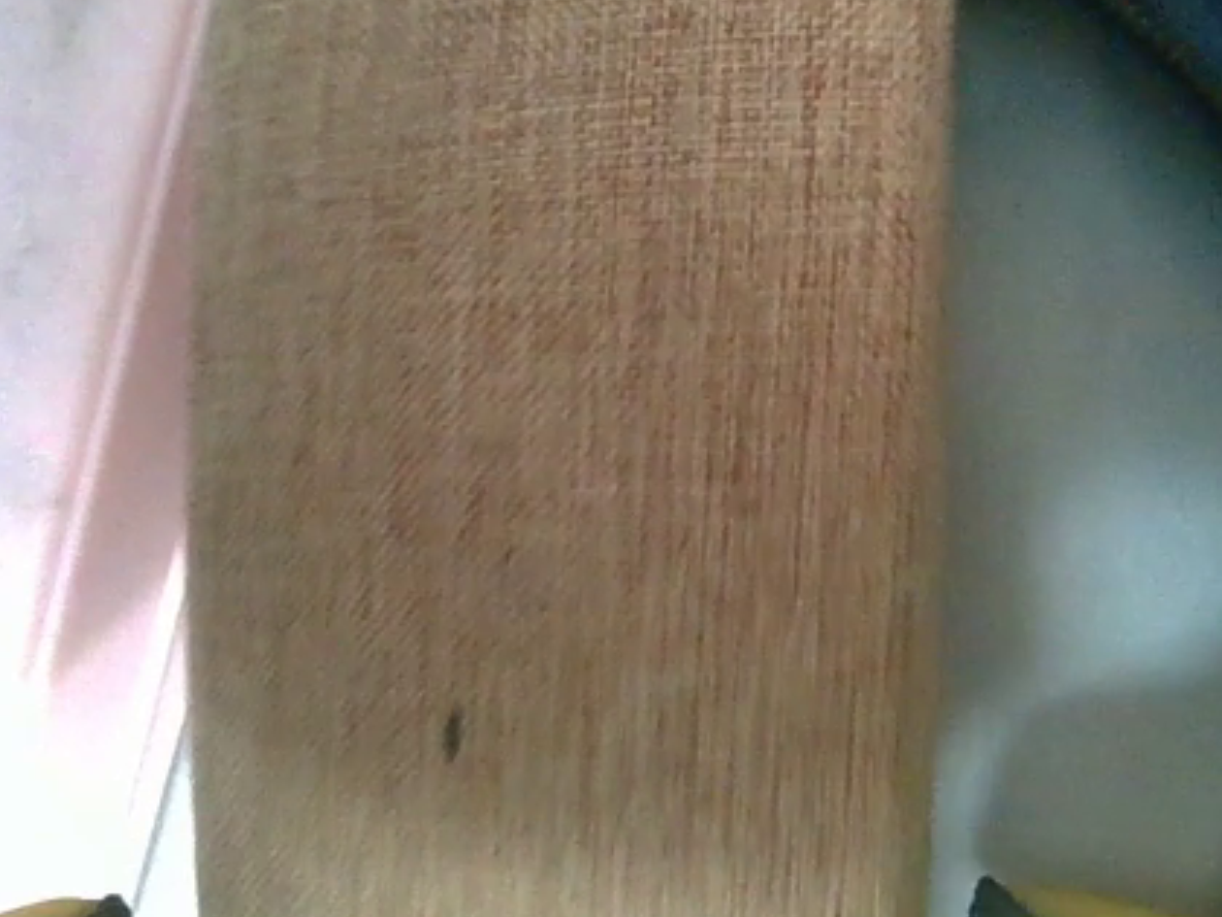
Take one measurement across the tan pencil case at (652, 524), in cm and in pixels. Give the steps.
Actual size ≈ 5.6 cm
Edge pixels: (191, 497), (934, 541)
Size in the image = √((934 − 191)² + (541 − 497)²) = 744 px
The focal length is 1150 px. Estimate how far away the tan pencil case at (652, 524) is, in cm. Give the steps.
Depth = focal length × actual size / size in the image = 1150 × 5.6 / 744 = 8.7 cm
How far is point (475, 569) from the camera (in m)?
0.084
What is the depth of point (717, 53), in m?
0.079
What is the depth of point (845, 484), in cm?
7.8
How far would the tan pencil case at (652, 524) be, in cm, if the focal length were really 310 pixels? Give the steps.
Depth = focal length × actual size / size in the image = 310 × 5.6 / 744 = 2.3 cm
